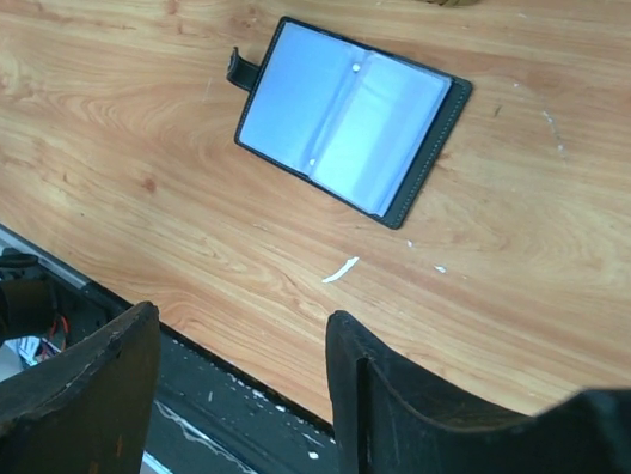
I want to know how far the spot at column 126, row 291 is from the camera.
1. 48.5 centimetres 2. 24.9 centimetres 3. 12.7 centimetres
1
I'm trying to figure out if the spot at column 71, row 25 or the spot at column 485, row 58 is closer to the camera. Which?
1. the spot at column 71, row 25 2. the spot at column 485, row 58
2
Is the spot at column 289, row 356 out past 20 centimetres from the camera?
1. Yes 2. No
1
